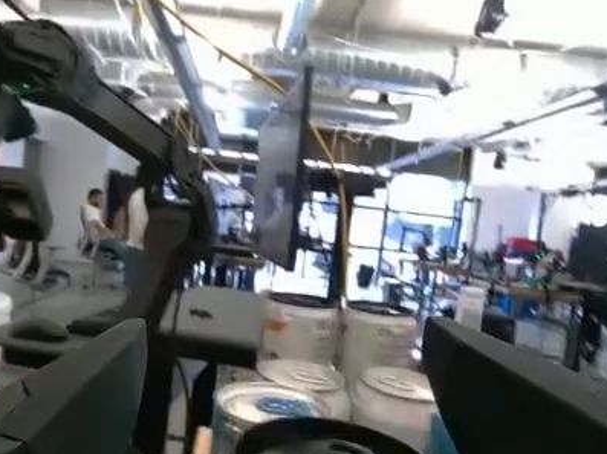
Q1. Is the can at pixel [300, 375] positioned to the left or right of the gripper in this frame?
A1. Looks like right.

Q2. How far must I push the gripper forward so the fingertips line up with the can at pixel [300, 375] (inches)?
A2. 7.0 inches more.

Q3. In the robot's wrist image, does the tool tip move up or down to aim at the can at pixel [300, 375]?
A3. Down, in its own frame.

